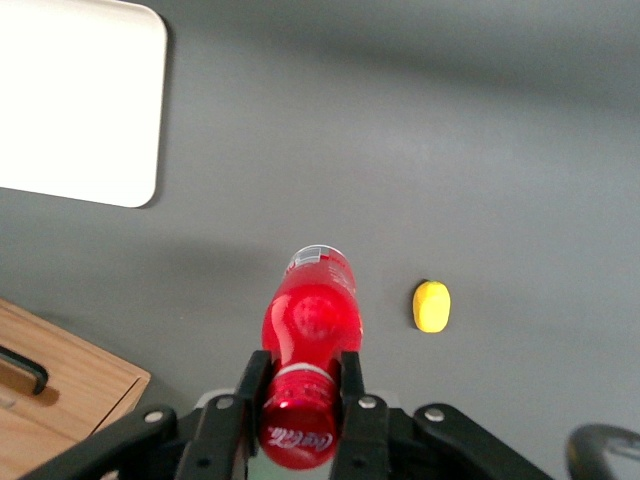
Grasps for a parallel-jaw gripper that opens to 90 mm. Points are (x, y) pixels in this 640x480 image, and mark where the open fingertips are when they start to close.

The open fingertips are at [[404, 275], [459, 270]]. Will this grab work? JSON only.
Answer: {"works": false, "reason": "misses"}

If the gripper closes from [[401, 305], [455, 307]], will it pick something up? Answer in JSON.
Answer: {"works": true}

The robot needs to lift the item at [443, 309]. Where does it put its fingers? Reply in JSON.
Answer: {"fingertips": [[406, 303], [451, 303]]}

